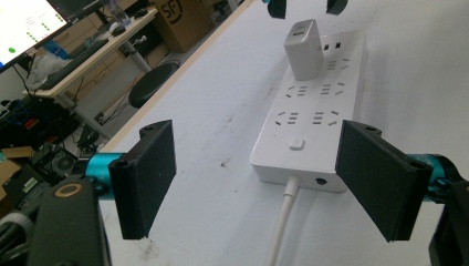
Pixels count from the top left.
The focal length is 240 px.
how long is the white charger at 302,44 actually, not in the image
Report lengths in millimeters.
approximately 64 millimeters
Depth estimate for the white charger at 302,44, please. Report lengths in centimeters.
approximately 24.6 centimeters
